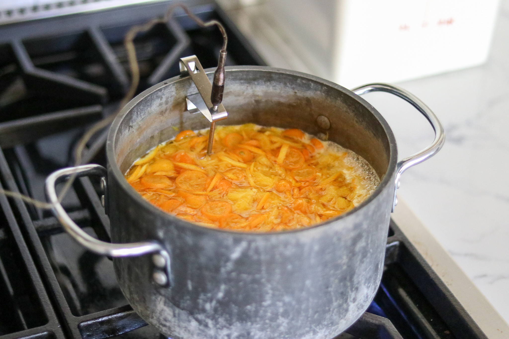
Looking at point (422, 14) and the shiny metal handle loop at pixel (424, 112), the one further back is point (422, 14).
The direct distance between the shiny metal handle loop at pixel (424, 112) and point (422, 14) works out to 30.6 cm.
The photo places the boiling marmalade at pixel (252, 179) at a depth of 73.4 cm.
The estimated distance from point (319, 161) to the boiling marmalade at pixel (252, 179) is 7.8 cm.
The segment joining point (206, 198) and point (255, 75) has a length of 12.8 cm.
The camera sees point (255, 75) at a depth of 74.1 cm.
